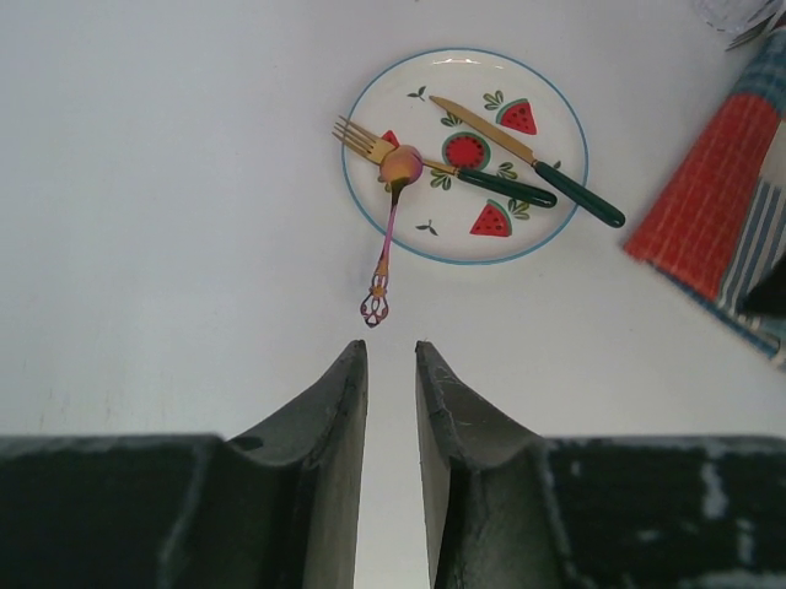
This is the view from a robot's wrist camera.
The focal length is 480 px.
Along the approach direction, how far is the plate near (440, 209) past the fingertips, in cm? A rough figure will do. Approx. 23 cm.
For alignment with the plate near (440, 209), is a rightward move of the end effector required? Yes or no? Yes
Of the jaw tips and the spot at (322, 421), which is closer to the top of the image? The jaw tips are nearer the top of the image than the spot at (322, 421).
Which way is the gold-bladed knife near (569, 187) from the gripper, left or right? Should be right.
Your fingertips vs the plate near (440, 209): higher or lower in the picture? The fingertips are lower in the picture.
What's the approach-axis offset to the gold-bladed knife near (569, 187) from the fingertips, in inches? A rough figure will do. It's 9 in.
